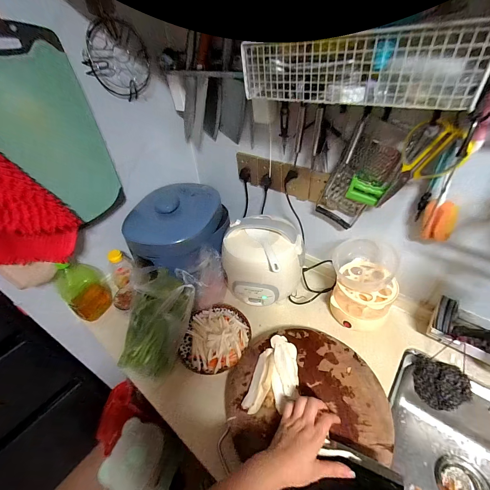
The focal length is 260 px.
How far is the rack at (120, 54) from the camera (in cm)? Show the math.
Edges: (116, 17), (116, 96)
Real size ≈ 20.4 cm
Size in pixels = 96 - 17 = 79 px
Depth = focal length · real size / size in pixels = 260 · 20.4 / 79 = 67.1 cm
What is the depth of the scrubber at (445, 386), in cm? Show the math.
Edges: (413, 383), (470, 383)
Real size ≈ 13.2 cm
Size in pixels = 470 - 413 = 57 px
Depth = focal length · real size / size in pixels = 260 · 13.2 / 57 = 60.2 cm
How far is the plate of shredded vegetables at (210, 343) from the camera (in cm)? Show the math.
Edges: (183, 339), (250, 339)
Real size ≈ 17.9 cm
Size in pixels = 250 - 183 = 67 px
Depth = focal length · real size / size in pixels = 260 · 17.9 / 67 = 69.5 cm
